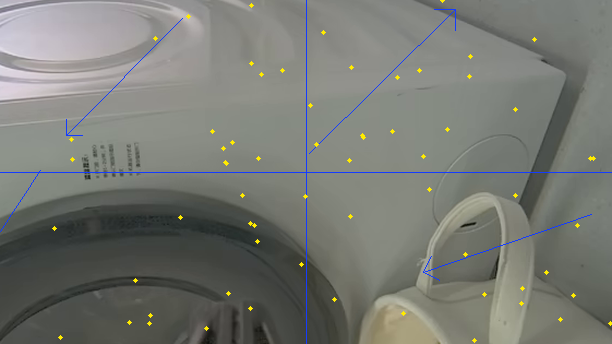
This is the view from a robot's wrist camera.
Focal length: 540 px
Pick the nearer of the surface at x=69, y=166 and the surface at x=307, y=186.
The surface at x=69, y=166

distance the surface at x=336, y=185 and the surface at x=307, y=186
2.9 cm

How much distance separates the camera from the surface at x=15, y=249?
39.5 cm

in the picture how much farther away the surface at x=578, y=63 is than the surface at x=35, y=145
21.1 cm

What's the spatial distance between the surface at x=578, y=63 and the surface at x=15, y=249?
57.1 cm

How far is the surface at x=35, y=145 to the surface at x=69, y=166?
3.0 cm

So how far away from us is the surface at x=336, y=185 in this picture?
50.6 cm

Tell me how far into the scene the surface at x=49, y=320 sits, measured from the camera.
48.1 cm

